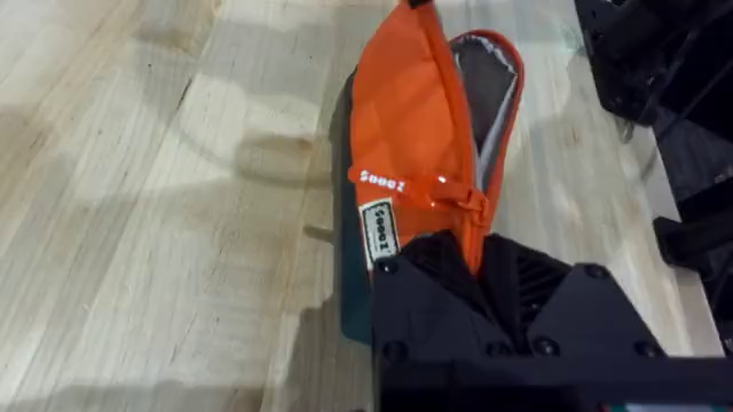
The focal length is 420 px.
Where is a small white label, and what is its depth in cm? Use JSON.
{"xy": [378, 216], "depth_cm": 19.1}
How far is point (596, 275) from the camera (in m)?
0.151
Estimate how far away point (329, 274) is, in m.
0.255
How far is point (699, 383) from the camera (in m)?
0.101
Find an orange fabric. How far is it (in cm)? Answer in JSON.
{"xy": [414, 156], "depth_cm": 19.9}
